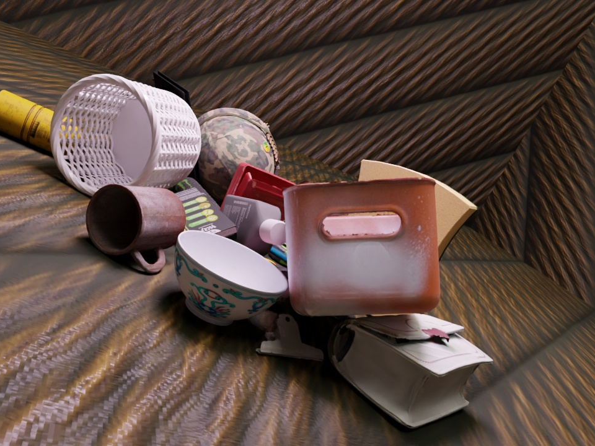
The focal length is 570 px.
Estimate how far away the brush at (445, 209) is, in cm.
97.8
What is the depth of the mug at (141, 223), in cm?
75.3
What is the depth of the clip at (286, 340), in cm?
69.6
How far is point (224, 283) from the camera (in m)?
0.654
